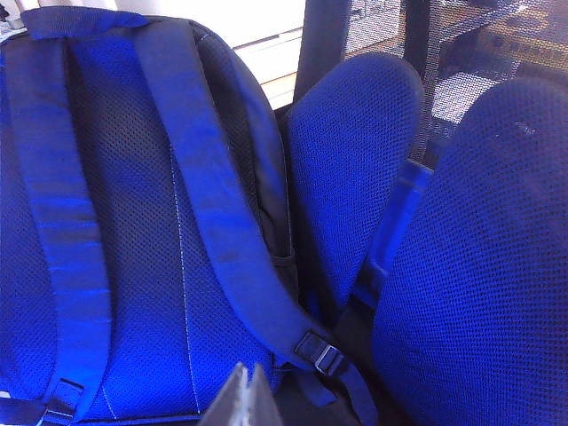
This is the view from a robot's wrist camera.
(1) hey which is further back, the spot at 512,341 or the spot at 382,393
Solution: the spot at 382,393
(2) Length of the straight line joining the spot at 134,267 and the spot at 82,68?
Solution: about 20.2 centimeters
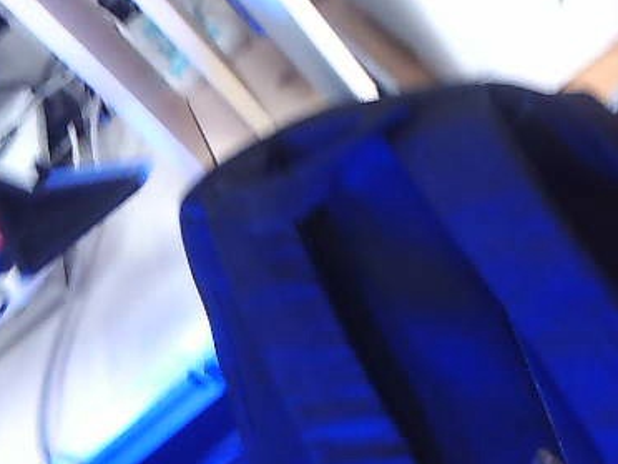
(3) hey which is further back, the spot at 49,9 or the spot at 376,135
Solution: the spot at 49,9
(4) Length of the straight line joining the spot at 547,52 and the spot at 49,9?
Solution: about 35.1 centimeters
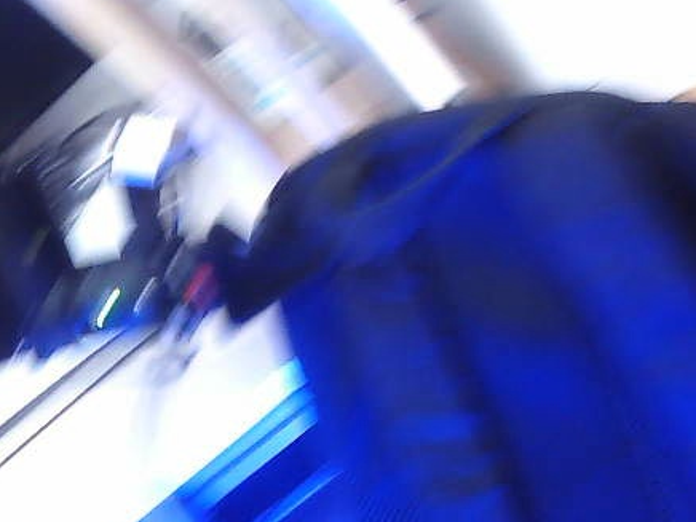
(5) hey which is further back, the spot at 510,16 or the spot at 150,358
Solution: the spot at 150,358
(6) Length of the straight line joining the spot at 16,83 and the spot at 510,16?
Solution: about 64.1 centimeters
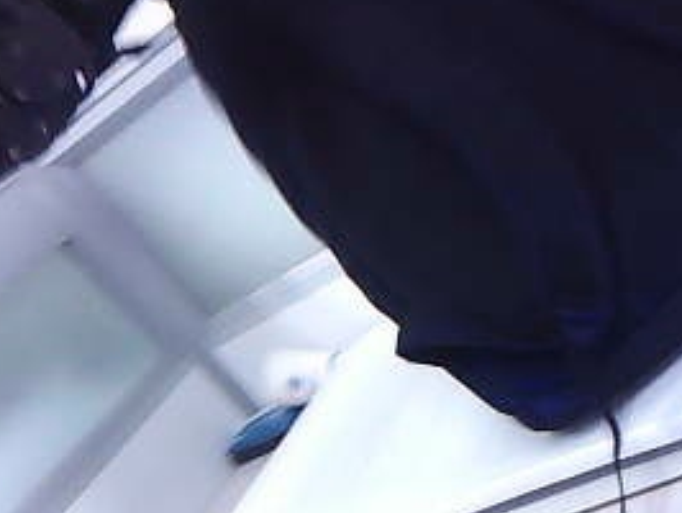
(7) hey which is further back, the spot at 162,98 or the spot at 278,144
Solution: the spot at 162,98
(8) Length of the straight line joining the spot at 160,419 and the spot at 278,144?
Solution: about 65.8 centimeters
